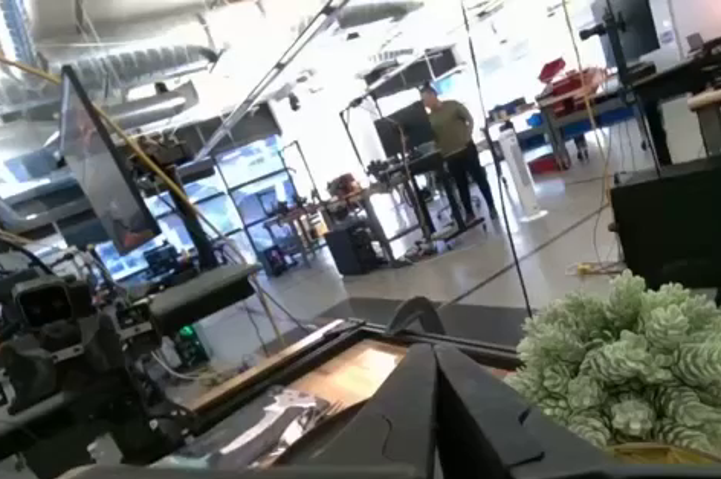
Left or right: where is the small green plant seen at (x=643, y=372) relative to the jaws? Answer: right
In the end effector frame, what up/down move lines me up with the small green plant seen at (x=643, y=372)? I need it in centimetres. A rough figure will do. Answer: down by 9 cm
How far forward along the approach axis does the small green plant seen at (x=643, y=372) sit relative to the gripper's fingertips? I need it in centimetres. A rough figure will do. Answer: about 14 cm
